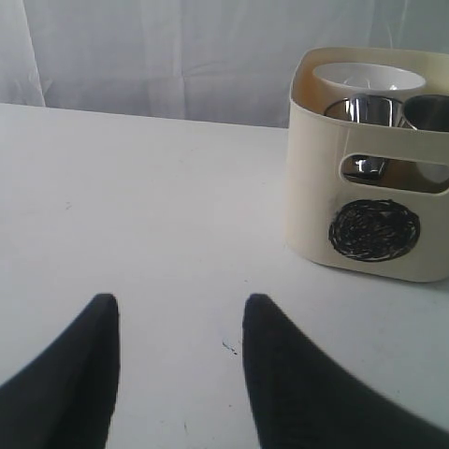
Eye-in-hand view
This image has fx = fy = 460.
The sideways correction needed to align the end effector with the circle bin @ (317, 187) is thirteen centimetres to the right.
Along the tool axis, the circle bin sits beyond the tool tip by thirty centimetres.
